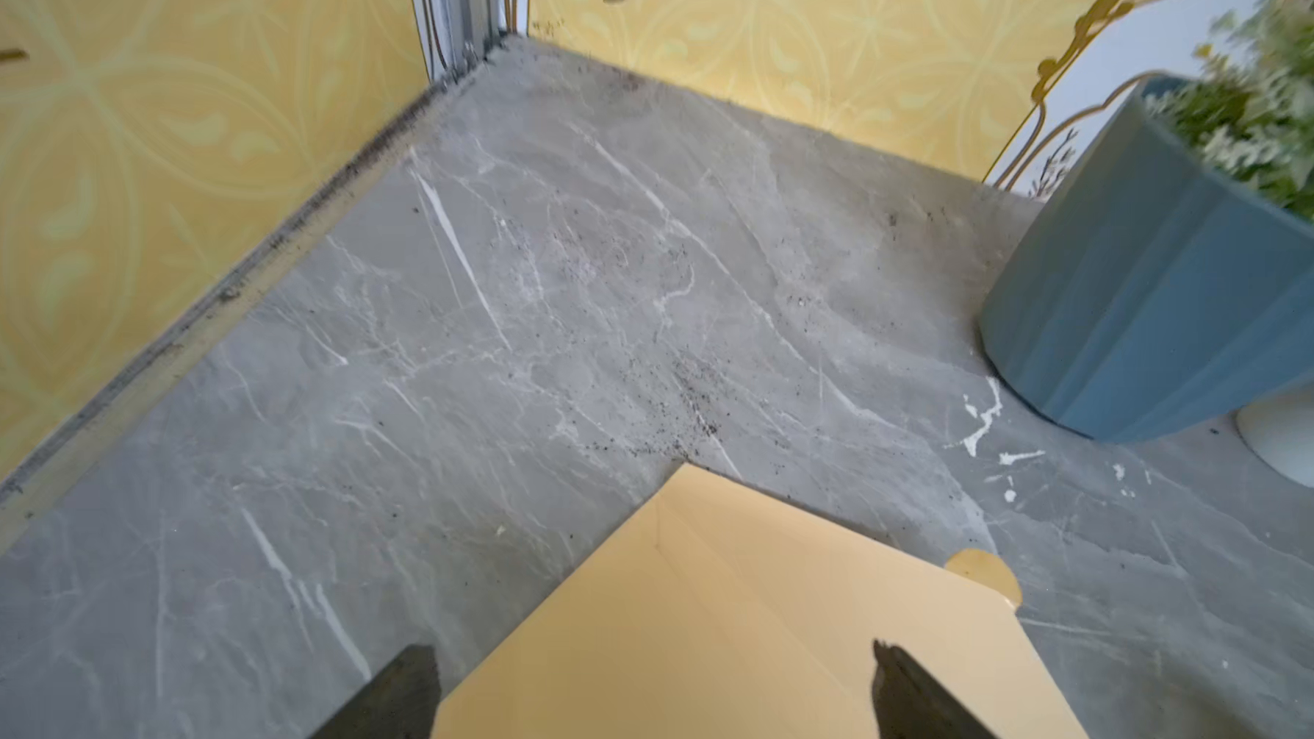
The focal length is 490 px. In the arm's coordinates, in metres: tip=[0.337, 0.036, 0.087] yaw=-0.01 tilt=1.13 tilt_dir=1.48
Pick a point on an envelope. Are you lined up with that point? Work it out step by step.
Envelope: pixel (667, 715)
Where the gripper would land if it went straight down: (604, 721)
Gap right in the image ≈ 0.021 m
Gap up in the image ≈ 0.002 m
Image right, in the arm's axes = (cos(yaw), sin(yaw)) = (cos(-0.01), sin(-0.01)) = (1.000, -0.010)
Image up, in the arm's axes = (-sin(yaw), cos(yaw)) = (0.010, 1.000)
Move = gap right × image right + gap up × image up = 0.021 × (1.000, -0.010) + 0.002 × (0.010, 1.000) = (0.021, 0.002) m
Goal = tip + move = (0.337, 0.036) + (0.021, 0.002) = (0.358, 0.038) m
Length of the move = √(0.021² + 0.002²) = 0.021 m
Lined up (within 0.02 m)? 0.021 ≥ 0.02, so no
